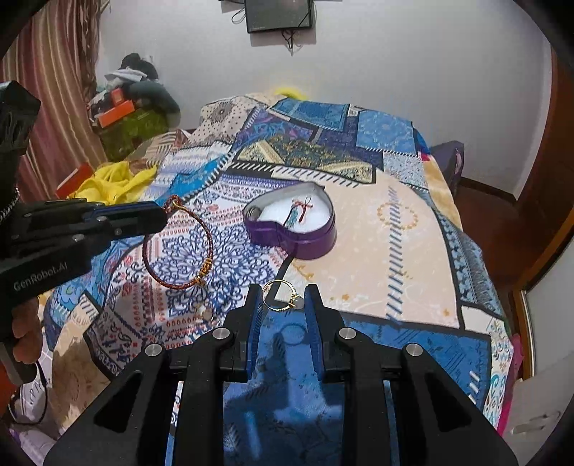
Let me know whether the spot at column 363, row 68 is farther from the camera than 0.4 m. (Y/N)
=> Y.
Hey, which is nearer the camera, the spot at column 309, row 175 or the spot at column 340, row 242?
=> spot at column 340, row 242
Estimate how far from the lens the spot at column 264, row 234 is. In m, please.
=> 0.229
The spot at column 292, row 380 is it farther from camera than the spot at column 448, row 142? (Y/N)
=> N.
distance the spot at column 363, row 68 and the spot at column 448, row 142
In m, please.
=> 0.703
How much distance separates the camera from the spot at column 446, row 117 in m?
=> 0.984
